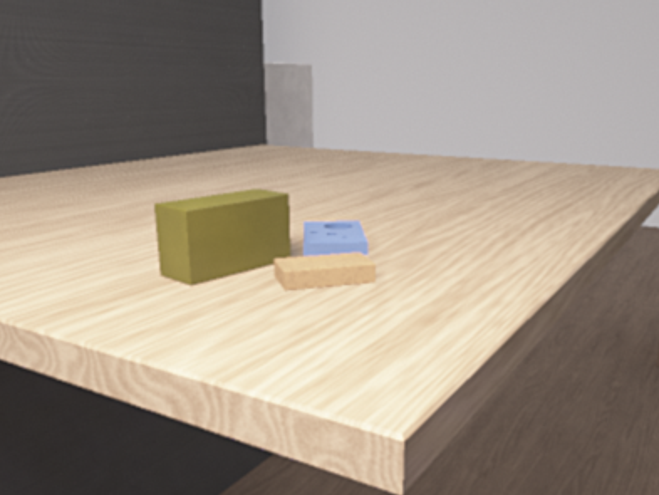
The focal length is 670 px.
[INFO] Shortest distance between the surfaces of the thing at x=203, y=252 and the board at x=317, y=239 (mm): 17 millimeters
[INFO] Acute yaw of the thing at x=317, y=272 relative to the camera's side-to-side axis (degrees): 16°
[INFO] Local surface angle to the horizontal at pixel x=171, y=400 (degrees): 90°
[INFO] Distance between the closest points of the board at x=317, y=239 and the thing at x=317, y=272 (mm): 48 millimeters
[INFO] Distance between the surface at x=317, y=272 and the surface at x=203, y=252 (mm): 84 millimeters
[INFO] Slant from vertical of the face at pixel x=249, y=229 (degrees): 0°
